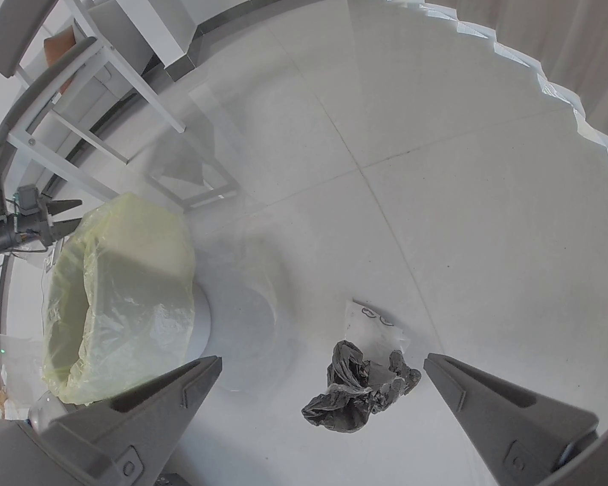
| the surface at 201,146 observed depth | 24 in |
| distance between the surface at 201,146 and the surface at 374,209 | 22 in |
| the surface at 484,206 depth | 13 in |
